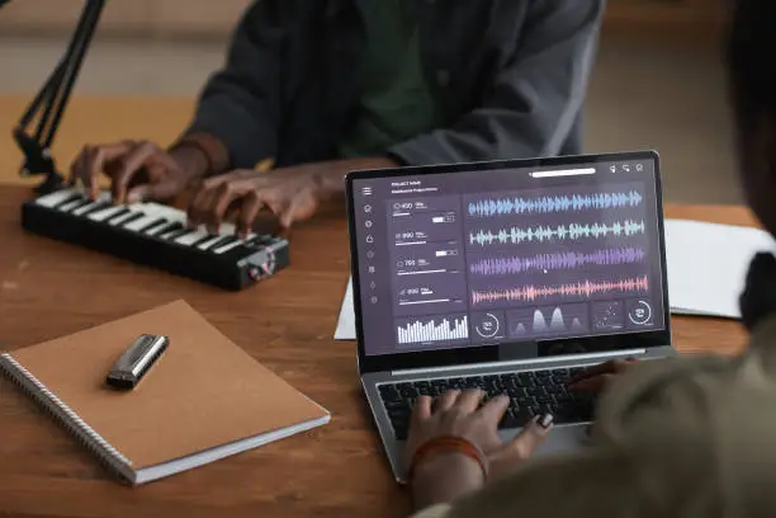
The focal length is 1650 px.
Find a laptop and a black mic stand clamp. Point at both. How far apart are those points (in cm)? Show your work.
Laptop: pixel (506, 283), depth ≈ 181.1 cm
Black mic stand clamp: pixel (38, 163), depth ≈ 221.5 cm
Offset in the image plane ≈ 61.7 cm
Depth offset = 221.5 − 181.1 = 40.4 cm
Distance = √(offset in the image plane² + depth offset²) = √(61.7² + 40.4²) = 73.7 cm
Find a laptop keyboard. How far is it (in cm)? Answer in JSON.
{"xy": [510, 384], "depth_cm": 176.0}
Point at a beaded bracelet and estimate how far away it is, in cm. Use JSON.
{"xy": [449, 448], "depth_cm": 161.8}
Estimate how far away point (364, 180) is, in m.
1.796
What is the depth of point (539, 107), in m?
2.218
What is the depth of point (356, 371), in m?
1.812
